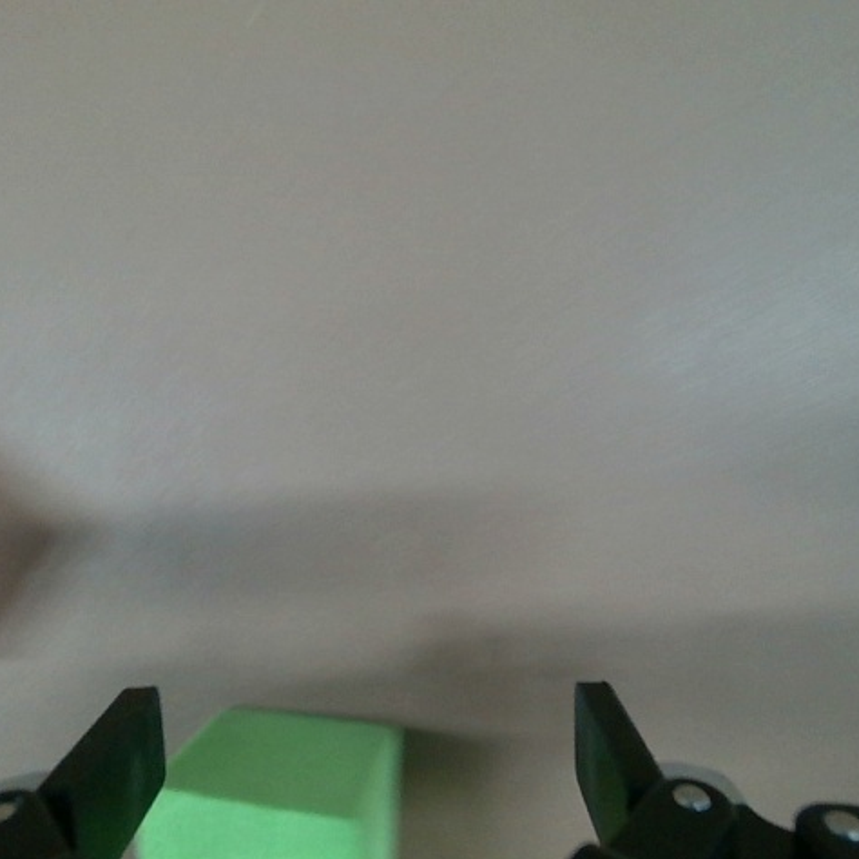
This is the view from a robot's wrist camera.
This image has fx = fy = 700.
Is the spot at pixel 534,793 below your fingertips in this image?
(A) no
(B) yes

(B) yes

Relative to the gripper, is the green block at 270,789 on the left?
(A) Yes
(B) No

(A) Yes

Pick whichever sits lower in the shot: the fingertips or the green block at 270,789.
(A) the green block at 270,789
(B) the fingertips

(A) the green block at 270,789

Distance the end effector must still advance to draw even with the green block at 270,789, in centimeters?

1.3 cm

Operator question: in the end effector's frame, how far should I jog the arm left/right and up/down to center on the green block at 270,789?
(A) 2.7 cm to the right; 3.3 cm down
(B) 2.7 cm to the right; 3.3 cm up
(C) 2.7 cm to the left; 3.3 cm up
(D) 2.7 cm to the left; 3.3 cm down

(D) 2.7 cm to the left; 3.3 cm down

